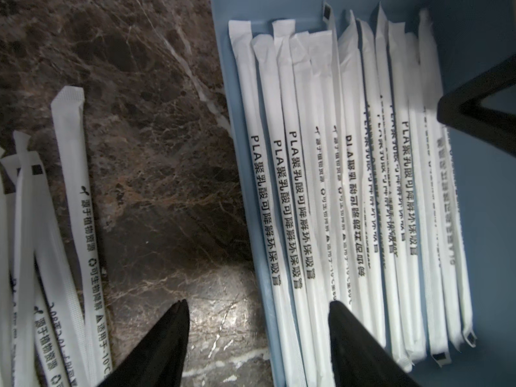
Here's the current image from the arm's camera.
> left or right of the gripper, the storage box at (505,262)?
right
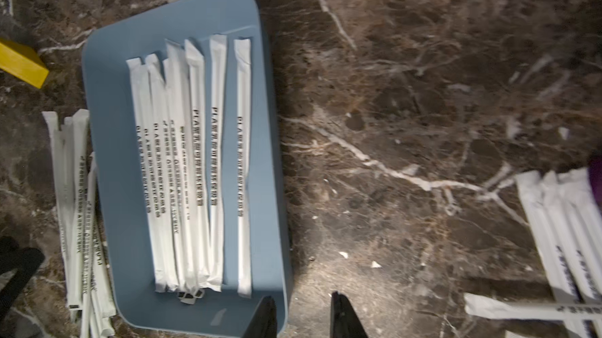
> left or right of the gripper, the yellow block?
left
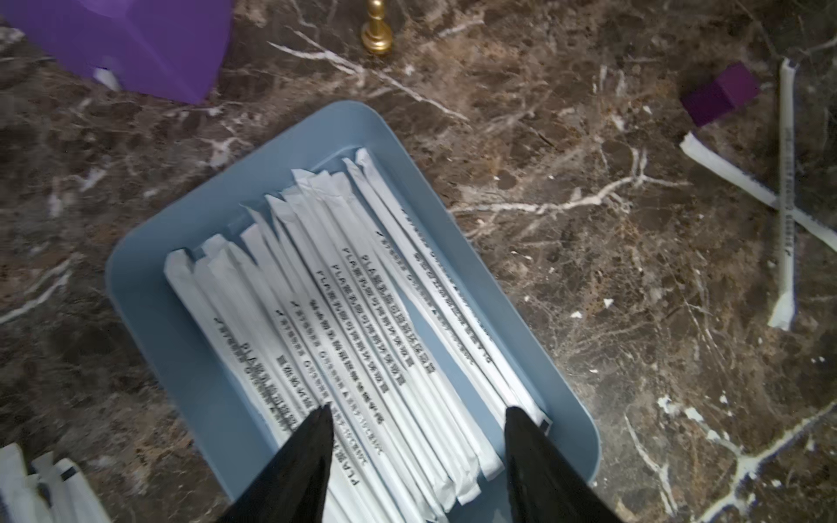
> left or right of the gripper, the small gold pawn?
left
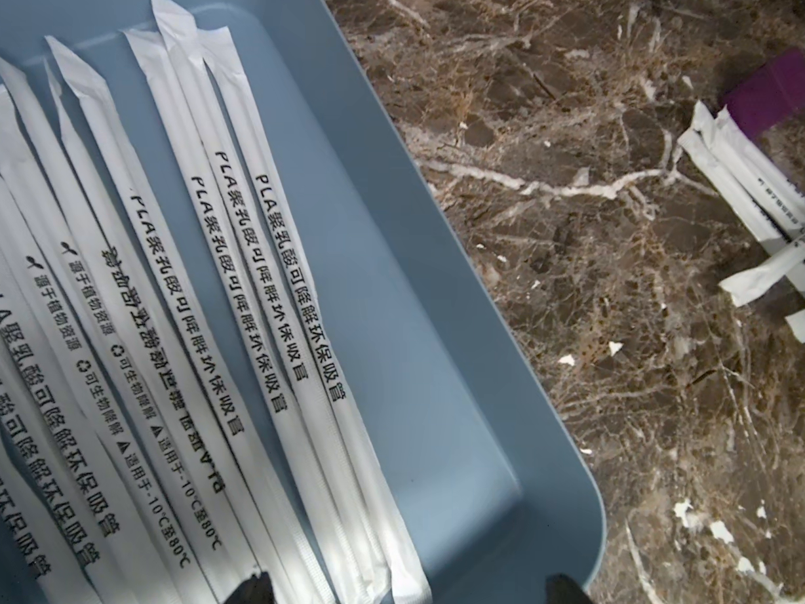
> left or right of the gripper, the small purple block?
right
